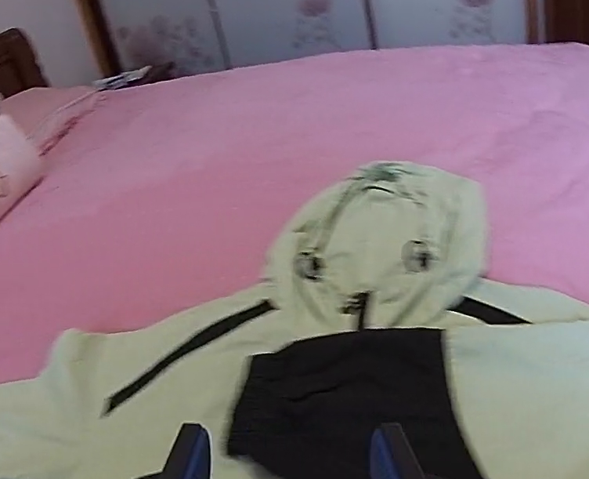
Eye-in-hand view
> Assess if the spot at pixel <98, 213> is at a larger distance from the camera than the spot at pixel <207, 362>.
yes
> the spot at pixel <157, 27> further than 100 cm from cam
yes
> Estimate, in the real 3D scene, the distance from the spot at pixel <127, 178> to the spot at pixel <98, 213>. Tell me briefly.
Around 13.6 cm.
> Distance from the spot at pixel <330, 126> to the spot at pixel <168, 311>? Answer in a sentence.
My estimate is 54.4 cm.
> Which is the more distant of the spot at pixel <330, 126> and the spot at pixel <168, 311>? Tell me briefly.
the spot at pixel <330, 126>
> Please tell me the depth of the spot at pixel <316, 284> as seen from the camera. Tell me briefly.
Around 51.0 cm.
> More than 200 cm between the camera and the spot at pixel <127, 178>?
no
